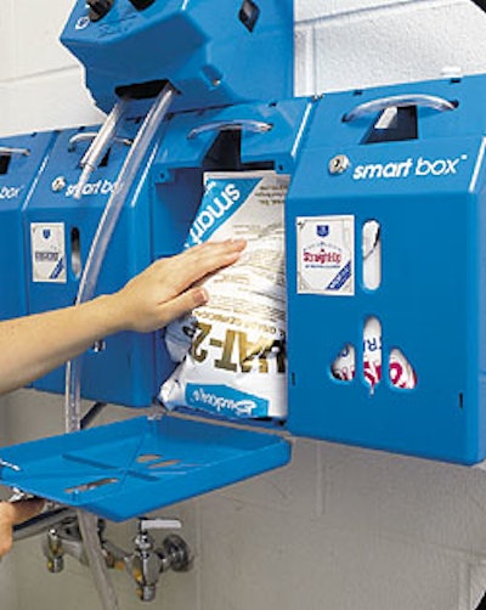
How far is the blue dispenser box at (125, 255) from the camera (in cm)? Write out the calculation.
Edge pixels: (87, 126), (94, 401)
Actual size ≈ 34.1 cm
Size in pixels = √((94 − 87)² + (401 − 126)²) = 275 px
Focal length ≈ 860 px
Distance = focal length × actual size ÷ size in pixels = 860 × 34.1 ÷ 275 = 106.6 cm
